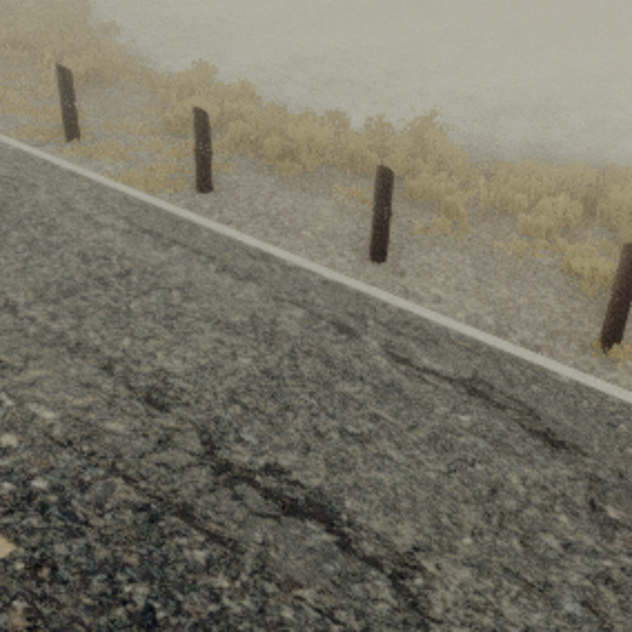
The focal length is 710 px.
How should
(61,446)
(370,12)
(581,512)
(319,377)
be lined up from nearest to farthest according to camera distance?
(581,512) → (61,446) → (319,377) → (370,12)

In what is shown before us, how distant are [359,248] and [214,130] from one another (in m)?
4.30

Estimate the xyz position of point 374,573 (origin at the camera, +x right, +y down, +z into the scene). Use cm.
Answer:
(34, 133, 384)

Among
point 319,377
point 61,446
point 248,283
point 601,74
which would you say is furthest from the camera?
point 601,74

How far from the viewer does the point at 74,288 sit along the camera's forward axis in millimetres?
6283

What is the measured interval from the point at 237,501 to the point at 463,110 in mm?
11118

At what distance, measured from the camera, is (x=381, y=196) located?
22.8 ft

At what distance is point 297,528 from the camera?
161 inches

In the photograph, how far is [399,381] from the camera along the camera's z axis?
530 centimetres

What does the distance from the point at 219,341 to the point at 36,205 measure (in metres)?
3.27

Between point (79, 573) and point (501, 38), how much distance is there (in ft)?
69.9

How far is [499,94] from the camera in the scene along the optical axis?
14879mm

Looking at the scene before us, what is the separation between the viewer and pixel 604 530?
4092 millimetres

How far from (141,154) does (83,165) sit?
836mm

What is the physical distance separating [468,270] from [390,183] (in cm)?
125

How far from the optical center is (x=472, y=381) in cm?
533

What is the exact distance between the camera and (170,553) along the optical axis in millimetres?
3963

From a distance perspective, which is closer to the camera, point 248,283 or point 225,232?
point 248,283

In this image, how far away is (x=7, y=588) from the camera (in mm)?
3796

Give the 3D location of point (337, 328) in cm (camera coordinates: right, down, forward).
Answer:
(21, 8, 591)

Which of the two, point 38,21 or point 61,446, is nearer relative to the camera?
point 61,446

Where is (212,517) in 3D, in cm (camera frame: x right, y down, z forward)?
(-54, 109, 416)

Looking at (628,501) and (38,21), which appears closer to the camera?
(628,501)
